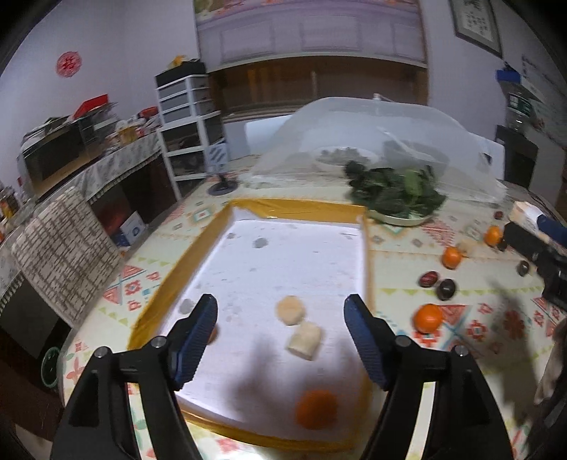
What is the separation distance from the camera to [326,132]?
1.667 feet

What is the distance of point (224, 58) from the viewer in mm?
1062

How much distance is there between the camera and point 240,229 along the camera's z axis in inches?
14.37

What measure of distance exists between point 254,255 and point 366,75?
1.480 meters

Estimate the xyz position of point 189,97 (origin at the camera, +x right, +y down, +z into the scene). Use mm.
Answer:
(-584, -909, 1079)

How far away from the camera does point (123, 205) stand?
1.285 m

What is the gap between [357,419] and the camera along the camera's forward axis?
133mm

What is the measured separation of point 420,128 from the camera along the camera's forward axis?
44.4 centimetres

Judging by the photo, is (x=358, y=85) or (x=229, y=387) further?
(x=358, y=85)

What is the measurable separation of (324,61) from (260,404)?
165.4cm

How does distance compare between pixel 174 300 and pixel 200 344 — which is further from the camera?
pixel 174 300

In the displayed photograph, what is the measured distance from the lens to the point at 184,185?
1.481 m

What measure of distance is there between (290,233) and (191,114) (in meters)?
1.287

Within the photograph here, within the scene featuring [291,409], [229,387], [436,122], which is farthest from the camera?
[436,122]

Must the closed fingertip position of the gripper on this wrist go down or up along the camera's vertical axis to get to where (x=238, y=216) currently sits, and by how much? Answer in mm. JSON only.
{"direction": "up", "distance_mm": 77}

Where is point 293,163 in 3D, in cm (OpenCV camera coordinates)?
(3.0, -18.9, 51.4)

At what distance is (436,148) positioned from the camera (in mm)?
440

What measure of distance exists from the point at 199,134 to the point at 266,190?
1.045 metres

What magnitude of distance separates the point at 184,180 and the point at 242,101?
748mm

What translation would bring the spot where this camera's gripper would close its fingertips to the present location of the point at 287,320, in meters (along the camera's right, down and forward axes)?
(0.007, 0.046, 0.079)

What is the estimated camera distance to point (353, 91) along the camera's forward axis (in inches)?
45.97

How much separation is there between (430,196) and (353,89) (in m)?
1.290

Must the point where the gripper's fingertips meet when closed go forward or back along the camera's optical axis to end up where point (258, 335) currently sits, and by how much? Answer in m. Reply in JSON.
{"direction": "forward", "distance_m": 0.083}

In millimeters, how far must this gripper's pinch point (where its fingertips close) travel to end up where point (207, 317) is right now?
49

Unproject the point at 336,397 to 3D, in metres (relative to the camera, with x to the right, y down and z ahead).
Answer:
(0.049, 0.140, 0.152)

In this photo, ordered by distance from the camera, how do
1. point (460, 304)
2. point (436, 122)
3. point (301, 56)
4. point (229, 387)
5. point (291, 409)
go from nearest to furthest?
point (291, 409), point (229, 387), point (460, 304), point (436, 122), point (301, 56)

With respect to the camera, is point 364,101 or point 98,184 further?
point 98,184
